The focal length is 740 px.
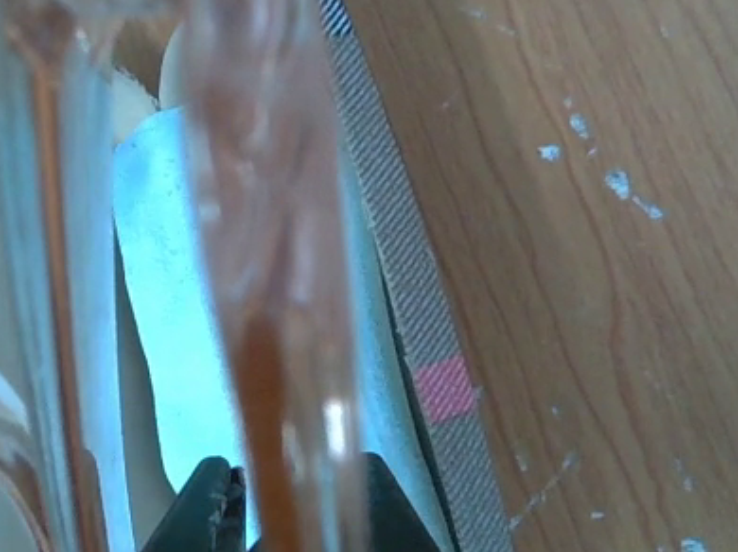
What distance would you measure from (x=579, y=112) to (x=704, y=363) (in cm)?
6.2

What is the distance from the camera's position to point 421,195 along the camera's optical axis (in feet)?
0.578

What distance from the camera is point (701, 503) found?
0.561 feet

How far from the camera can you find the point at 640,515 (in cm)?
17.1

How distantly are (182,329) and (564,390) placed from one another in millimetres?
86

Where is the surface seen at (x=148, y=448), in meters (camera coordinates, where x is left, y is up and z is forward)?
(0.048, -0.038, 0.160)

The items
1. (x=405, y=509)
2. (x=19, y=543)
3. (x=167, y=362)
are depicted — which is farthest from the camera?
(x=167, y=362)

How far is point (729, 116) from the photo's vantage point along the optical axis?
0.578 ft

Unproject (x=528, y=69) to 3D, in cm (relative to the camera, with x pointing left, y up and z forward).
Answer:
(-3.7, 4.9, 17.8)

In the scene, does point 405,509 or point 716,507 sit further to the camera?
point 716,507

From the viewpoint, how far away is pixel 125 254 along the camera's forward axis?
162mm

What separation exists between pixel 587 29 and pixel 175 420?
0.428ft

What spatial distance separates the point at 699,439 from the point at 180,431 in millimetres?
112

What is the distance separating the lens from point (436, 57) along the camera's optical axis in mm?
178

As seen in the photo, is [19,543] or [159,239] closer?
[19,543]

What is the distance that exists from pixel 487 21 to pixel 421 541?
0.454ft

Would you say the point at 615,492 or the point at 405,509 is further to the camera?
the point at 615,492

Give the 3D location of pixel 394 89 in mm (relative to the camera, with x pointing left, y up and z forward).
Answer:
(-6, 45, 178)

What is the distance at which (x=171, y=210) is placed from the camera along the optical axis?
0.160m

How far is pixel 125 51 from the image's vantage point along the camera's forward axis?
176mm

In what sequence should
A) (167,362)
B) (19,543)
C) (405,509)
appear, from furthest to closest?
(167,362) > (19,543) > (405,509)

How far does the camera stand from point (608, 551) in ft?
0.560

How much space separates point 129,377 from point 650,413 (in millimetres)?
115
